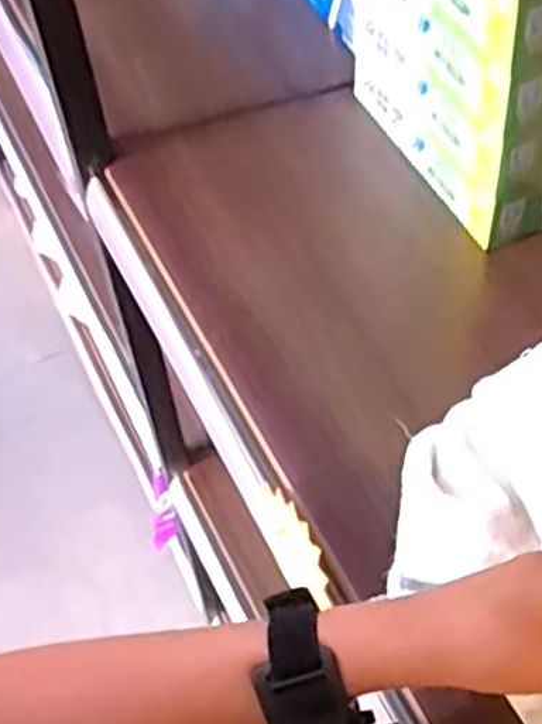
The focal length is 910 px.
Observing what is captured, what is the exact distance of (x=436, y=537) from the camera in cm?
50.9

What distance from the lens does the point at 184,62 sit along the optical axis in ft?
3.112

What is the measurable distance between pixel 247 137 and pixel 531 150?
0.809 ft

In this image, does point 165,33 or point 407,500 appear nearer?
point 407,500

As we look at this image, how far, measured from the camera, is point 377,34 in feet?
2.434

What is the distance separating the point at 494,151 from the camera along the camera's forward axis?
65.0 cm

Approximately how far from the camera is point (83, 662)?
1.255 feet

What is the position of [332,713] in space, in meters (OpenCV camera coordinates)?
(0.025, 0.152, 0.376)

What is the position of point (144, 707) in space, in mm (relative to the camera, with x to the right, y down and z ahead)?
(-52, 143, 370)

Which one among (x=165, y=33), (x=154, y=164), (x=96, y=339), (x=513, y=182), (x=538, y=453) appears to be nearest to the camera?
(x=538, y=453)

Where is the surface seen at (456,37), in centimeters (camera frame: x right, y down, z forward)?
(12.6, -21.3, 63.2)

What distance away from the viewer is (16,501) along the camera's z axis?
190.9 centimetres

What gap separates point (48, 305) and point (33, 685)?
150.6cm

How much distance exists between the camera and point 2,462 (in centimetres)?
189.1

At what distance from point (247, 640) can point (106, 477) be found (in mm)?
1550

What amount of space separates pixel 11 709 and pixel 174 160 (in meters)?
0.511

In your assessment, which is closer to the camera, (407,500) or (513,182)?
(407,500)

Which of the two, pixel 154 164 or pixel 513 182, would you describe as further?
pixel 154 164

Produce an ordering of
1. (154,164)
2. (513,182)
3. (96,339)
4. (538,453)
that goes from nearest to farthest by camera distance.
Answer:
(538,453)
(513,182)
(154,164)
(96,339)

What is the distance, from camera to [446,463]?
1.782ft

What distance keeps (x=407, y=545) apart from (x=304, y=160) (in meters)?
0.383

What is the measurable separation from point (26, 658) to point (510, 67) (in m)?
0.448

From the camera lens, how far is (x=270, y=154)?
783 mm
